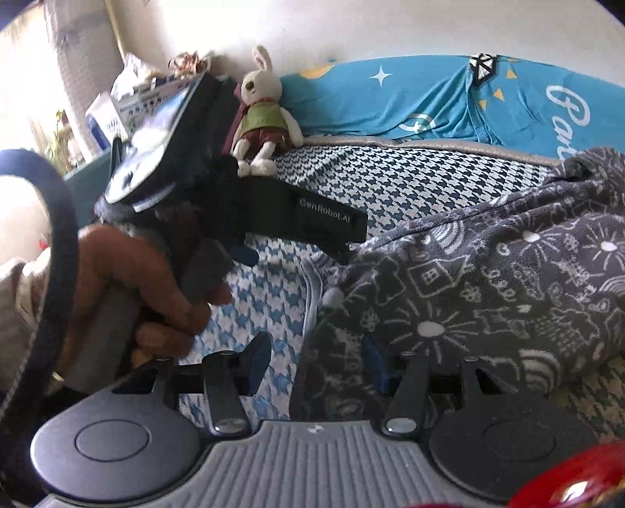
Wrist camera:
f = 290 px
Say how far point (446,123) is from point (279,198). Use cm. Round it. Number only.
43
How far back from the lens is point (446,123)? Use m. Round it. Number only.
0.42
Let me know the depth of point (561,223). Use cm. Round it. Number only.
19
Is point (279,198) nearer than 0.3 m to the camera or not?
Yes.
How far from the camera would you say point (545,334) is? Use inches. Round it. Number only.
5
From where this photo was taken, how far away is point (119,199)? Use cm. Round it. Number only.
13
